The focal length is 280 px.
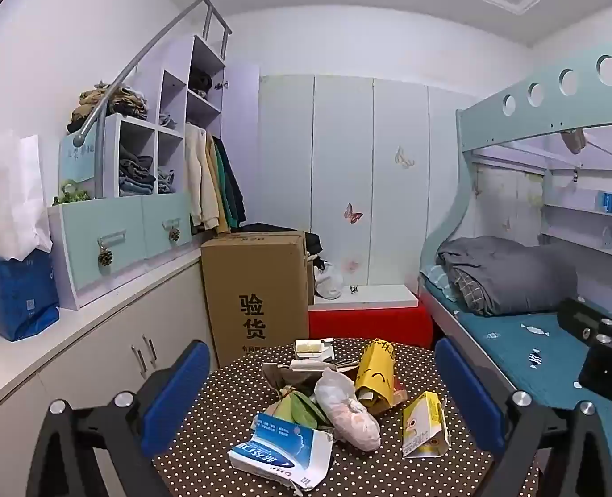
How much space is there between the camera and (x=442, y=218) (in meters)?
1.743

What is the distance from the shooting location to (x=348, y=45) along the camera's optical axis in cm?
155.6

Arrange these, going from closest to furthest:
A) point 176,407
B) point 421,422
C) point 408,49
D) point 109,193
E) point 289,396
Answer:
point 176,407, point 421,422, point 289,396, point 109,193, point 408,49

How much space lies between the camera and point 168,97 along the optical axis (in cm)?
111.3

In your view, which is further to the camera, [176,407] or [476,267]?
[476,267]

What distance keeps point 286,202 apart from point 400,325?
3.481 feet

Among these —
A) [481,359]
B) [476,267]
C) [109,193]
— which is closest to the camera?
[109,193]

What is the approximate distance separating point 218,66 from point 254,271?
1.411 meters

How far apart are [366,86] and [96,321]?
1.920 m

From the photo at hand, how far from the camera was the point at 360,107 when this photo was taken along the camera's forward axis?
1.642 meters

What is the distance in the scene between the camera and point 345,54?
1.574m

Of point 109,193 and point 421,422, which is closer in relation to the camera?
point 421,422

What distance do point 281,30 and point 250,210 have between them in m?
1.390

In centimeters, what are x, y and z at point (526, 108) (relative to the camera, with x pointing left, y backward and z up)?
(-100.9, -84.1, 68.0)

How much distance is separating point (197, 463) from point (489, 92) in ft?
8.295

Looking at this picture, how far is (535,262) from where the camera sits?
1.166 metres

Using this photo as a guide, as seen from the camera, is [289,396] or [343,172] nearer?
[289,396]

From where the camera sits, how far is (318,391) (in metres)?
0.326

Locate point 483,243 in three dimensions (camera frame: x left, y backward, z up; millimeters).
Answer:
(-1185, -1565, 45)

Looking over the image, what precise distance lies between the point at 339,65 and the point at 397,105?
49.6 centimetres

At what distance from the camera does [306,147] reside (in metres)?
1.719

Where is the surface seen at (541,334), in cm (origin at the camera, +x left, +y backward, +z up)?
(-112.4, -90.2, -40.0)

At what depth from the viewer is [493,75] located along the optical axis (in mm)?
1489
